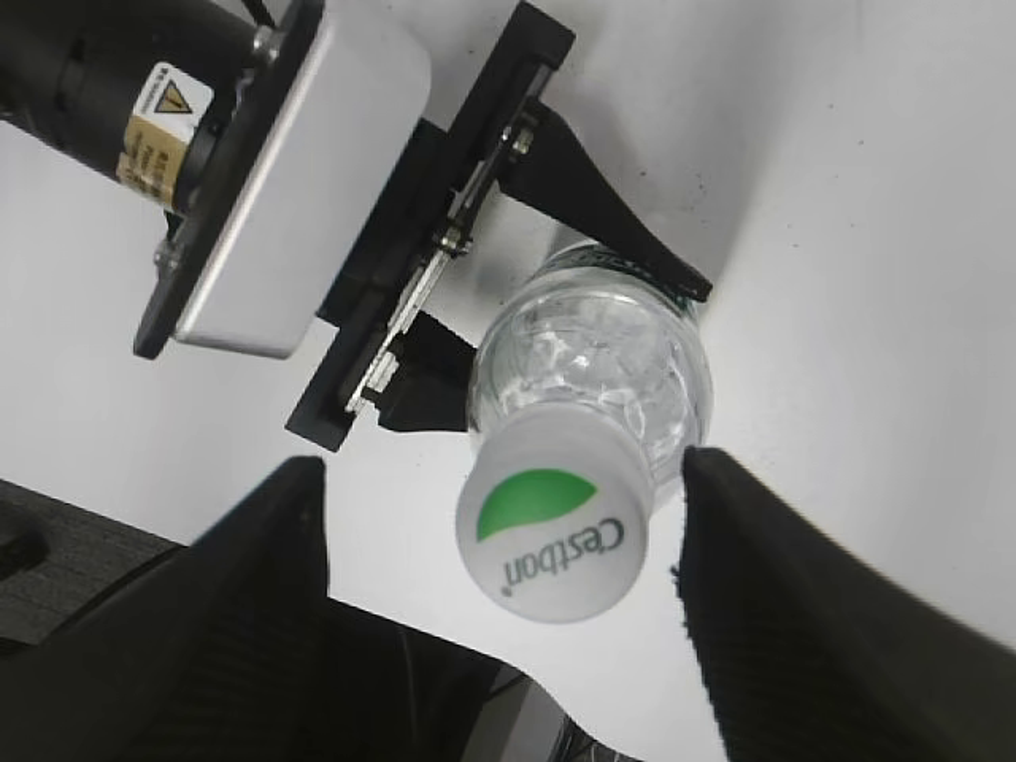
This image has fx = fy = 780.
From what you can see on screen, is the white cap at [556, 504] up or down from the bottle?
down
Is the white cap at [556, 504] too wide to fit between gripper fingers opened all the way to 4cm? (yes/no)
no
